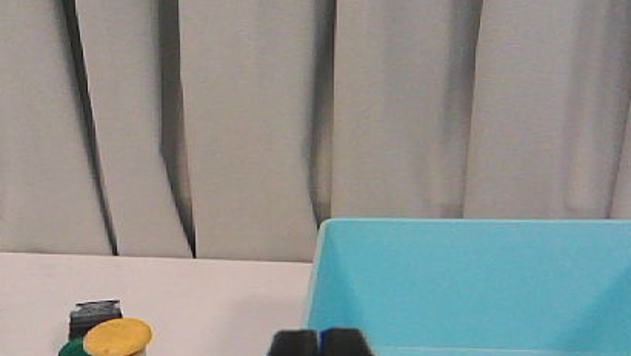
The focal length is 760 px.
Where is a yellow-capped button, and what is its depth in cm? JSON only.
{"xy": [117, 338], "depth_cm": 43.9}
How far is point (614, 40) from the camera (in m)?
0.598
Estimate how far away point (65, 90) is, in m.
0.663
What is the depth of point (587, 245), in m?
0.519
